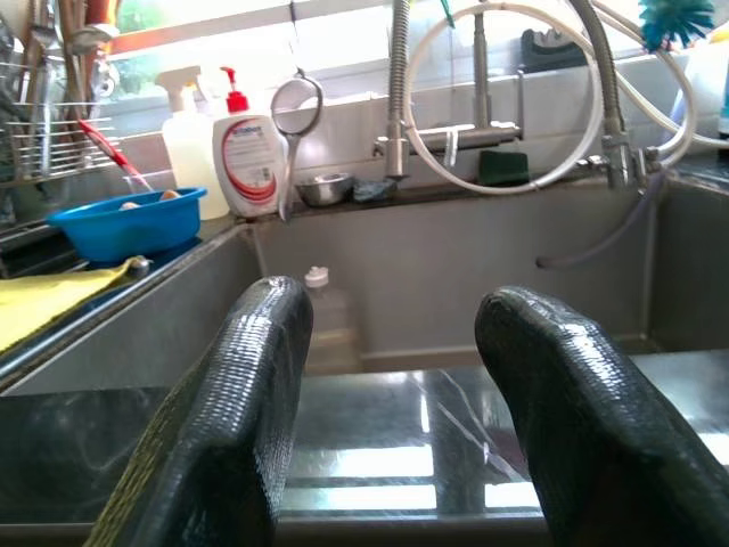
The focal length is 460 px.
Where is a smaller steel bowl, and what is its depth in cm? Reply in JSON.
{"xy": [325, 190], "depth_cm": 60.2}
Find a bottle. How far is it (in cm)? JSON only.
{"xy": [188, 130], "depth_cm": 60.8}
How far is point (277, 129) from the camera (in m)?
0.61
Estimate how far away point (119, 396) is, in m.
0.22
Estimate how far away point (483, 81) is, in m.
0.54
